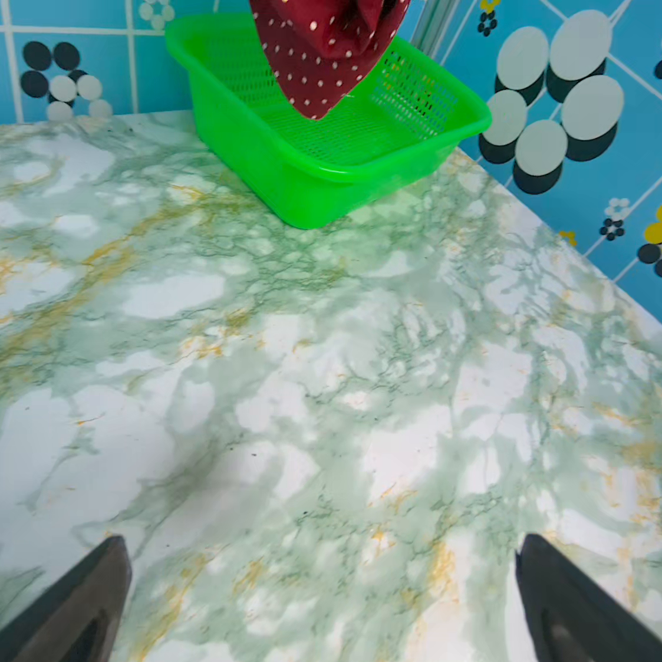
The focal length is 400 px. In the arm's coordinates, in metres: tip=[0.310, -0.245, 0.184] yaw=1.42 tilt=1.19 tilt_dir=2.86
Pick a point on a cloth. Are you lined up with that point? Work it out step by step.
Cloth: at (325, 40)
Going straight down, the gripper lands at: (225, 632)
Offset right in the picture ~ -0.005 m (as if seen from straight overhead; perspective puts the point's pixel right of the landing spot)
Offset up in the picture ~ 0.217 m
Picture right, in the arm's axes = (cos(yaw), sin(yaw)) = (cos(1.42), sin(1.42)) = (0.150, 0.989)
Picture up, in the arm's axes = (-sin(yaw), cos(yaw)) = (-0.989, 0.150)
Move = offset right * picture right + offset up * picture up = -0.005 * (0.150, 0.989) + 0.217 * (-0.989, 0.150) = (-0.215, 0.028) m
Target = tip + move = (0.310, -0.245) + (-0.215, 0.028) = (0.095, -0.217) m
Distance to move = sqrt((-0.215)**2 + 0.028**2) = 0.217 m
Lined up (within 0.02 m)? 0.217 >= 0.02, so no
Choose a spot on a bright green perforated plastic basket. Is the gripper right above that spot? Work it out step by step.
Bright green perforated plastic basket: at (314, 168)
Going straight down, the gripper lands at: (225, 632)
Offset right in the picture ~ 0.025 m
Offset up in the picture ~ 0.310 m
Picture right, in the arm's axes = (cos(yaw), sin(yaw)) = (cos(1.42), sin(1.42)) = (0.150, 0.989)
Picture up, in the arm's axes = (-sin(yaw), cos(yaw)) = (-0.989, 0.150)
Move = offset right * picture right + offset up * picture up = 0.025 * (0.150, 0.989) + 0.310 * (-0.989, 0.150) = (-0.303, 0.071) m
Target = tip + move = (0.310, -0.245) + (-0.303, 0.071) = (0.007, -0.174) m
Distance to move = sqrt((-0.303)**2 + 0.071**2) = 0.311 m
Lined up (within 0.02 m)? 0.311 >= 0.02, so no
